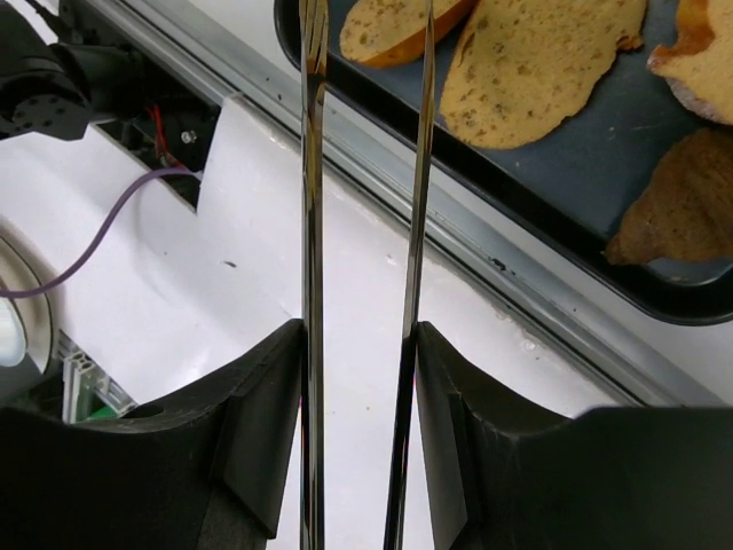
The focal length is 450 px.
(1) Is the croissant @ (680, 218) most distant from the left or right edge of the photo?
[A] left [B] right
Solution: A
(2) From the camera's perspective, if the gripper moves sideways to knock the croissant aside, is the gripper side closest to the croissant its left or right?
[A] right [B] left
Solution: A
